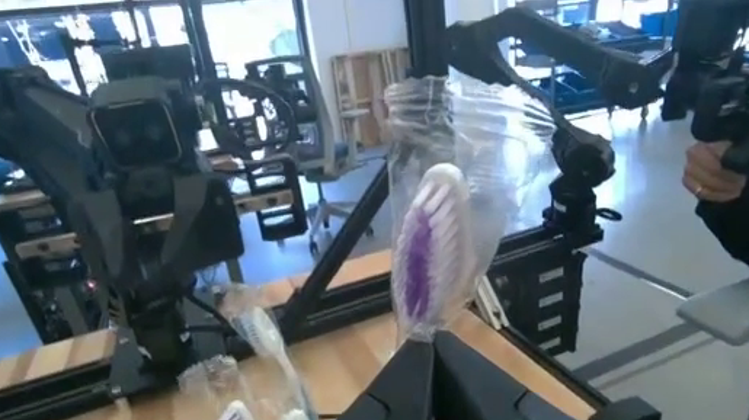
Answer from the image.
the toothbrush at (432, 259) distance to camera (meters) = 0.100
